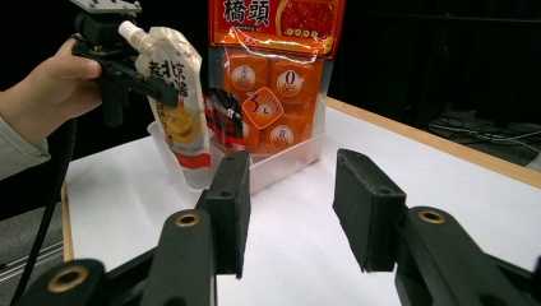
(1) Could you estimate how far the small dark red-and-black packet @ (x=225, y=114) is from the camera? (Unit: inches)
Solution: about 13.2 in
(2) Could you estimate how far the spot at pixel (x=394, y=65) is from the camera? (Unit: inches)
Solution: about 61.8 in
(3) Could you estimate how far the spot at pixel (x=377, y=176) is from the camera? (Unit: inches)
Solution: about 3.3 in
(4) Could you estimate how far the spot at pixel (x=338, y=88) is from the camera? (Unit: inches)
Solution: about 64.7 in
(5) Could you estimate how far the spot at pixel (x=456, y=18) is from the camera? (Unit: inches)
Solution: about 37.7 in
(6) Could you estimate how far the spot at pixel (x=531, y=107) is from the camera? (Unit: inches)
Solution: about 66.9 in
